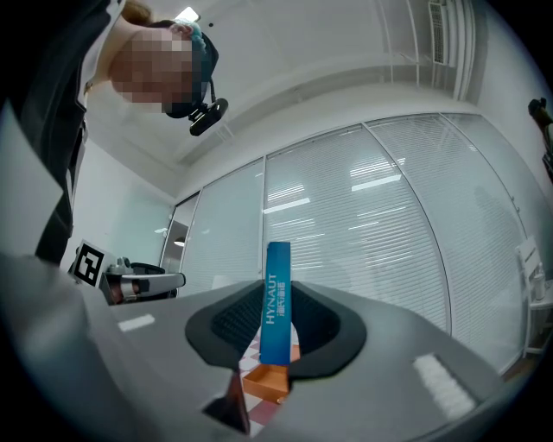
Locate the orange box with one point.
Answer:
(266, 381)

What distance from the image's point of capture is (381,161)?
78.2cm

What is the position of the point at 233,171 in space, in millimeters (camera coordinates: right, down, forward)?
(-562, -608, 1562)

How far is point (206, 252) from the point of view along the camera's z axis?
3.797 ft

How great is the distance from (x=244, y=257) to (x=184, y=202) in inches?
75.96

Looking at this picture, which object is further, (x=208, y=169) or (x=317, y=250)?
(x=208, y=169)

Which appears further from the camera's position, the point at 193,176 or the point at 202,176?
the point at 193,176

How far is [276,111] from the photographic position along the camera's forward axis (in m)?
1.886

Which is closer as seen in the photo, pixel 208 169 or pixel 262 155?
pixel 262 155

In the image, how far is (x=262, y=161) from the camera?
4.559 feet

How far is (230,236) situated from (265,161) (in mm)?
885

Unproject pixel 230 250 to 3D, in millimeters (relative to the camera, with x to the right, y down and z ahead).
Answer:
(-397, 267, 1037)

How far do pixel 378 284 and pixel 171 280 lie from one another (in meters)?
0.809

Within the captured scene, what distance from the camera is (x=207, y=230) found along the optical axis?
129.5cm

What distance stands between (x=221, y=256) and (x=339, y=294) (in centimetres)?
114.3

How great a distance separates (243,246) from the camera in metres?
0.999

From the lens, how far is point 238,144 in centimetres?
188.5

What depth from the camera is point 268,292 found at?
98 mm
